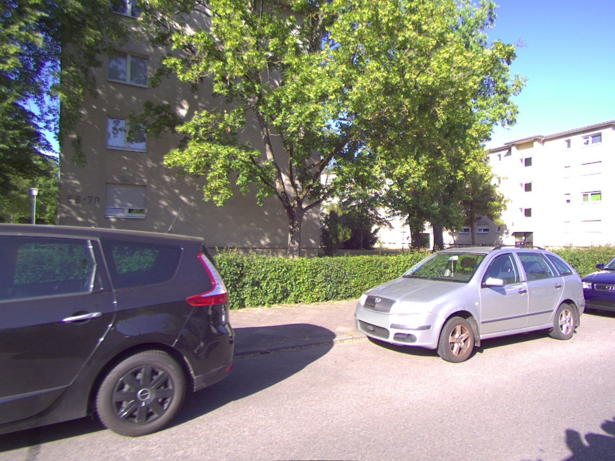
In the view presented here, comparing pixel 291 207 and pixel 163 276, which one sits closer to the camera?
pixel 163 276

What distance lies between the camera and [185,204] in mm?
17506

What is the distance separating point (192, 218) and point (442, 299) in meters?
14.7

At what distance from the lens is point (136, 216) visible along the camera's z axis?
54.5 feet

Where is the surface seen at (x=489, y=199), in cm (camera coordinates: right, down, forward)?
(1835, -301, 3753)

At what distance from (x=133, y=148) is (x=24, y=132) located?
20.6 feet

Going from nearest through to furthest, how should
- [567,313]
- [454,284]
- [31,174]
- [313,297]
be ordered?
[454,284], [567,313], [313,297], [31,174]

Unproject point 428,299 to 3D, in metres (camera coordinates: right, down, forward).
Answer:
(1.54, 0.84, 4.74)

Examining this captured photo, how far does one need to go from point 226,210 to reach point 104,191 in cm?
513

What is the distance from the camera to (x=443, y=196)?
30030mm

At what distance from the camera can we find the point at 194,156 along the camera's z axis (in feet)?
35.5

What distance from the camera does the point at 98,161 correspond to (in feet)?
52.5

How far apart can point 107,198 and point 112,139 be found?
249 cm

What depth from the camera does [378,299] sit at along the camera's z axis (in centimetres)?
507

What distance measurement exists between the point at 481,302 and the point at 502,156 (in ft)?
147

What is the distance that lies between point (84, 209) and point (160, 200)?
9.56 ft

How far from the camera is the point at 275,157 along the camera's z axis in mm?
19504

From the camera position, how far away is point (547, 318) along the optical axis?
5.71 metres

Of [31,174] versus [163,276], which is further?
[31,174]

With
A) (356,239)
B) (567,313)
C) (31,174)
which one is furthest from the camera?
(356,239)

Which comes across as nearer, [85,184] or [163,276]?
[163,276]

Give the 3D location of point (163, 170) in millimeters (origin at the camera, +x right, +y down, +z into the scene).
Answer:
(-6393, -2580, 17107)

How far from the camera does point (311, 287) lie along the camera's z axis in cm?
914
